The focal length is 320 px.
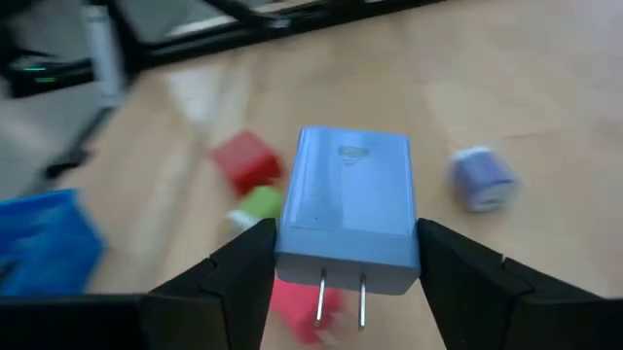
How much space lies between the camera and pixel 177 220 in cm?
27.2

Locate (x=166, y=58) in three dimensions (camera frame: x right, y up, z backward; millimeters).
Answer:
(-246, 197, -528)

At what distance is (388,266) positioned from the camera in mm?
91

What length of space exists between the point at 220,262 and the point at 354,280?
0.148 feet

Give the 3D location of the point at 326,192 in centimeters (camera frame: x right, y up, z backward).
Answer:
(0.4, -0.5, -10.5)

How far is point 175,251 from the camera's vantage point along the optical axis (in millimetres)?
249

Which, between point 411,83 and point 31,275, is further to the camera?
point 411,83

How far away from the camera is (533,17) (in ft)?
1.224

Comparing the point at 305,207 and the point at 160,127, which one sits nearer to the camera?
the point at 305,207

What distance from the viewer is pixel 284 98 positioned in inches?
14.64

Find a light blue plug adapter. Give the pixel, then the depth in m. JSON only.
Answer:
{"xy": [351, 210], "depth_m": 0.101}

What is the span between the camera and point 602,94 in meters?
0.262

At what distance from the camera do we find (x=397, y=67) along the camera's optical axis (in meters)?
0.364

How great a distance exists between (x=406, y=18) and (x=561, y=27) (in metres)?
0.185

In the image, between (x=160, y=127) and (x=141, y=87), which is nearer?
(x=160, y=127)

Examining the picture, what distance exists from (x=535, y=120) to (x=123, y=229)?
0.368 metres

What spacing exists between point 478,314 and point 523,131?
0.782 ft

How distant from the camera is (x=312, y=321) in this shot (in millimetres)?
166
